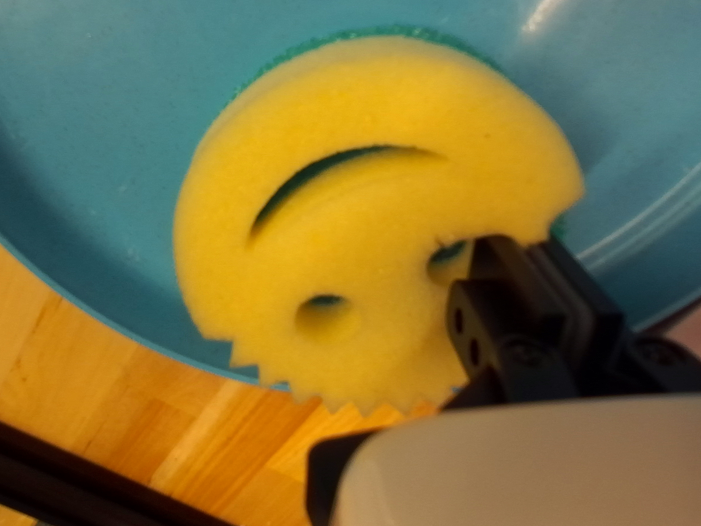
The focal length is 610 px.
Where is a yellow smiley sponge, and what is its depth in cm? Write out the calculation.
Pixel: (381, 154)
Endpoints: (260, 377), (463, 51)
Apparent size = sqrt((463 - 260)^2 + (377 - 51)^2) = 384 px
True size: about 9.6 cm
Distance from the camera = focal length * true size / apparent size = 610 * 9.6 / 384 = 15.2 cm
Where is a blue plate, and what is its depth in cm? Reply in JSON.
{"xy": [59, 79], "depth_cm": 16.8}
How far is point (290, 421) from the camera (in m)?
0.237
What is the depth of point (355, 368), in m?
0.169
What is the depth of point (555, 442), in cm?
7.4
